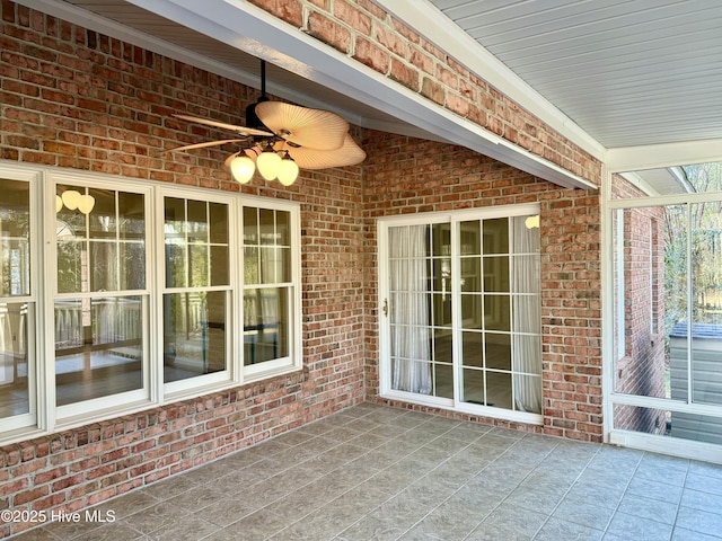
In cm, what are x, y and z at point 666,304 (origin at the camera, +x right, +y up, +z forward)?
(285, -32, 454)

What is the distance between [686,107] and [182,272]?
411cm

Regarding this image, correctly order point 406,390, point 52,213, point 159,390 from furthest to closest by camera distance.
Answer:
point 406,390, point 159,390, point 52,213

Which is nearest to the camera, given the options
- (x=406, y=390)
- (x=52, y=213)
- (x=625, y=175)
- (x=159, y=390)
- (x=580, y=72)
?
(x=580, y=72)

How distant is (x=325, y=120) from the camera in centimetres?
294

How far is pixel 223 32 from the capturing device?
1.50 metres

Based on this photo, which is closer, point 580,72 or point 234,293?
point 580,72

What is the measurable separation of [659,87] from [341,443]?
12.7 feet

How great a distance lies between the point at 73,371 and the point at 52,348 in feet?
1.22

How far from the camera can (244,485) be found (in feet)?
12.5

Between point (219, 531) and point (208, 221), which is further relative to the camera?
point (208, 221)

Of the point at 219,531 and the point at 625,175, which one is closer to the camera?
the point at 219,531

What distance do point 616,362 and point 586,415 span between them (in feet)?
1.93

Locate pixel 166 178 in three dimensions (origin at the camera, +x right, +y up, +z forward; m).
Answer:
(-1.59, 0.75, 3.99)

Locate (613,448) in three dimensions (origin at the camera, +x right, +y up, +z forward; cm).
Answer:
(231, -163, 446)

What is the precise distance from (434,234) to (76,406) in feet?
12.7

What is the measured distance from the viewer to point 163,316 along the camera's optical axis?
404 cm

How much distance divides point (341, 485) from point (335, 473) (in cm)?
22

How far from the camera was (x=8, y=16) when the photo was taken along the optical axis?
3.11 metres

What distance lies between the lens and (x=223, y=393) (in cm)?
438

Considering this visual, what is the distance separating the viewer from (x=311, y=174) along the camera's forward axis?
5379mm

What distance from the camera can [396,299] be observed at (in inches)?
236

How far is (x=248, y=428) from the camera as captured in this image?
4602mm
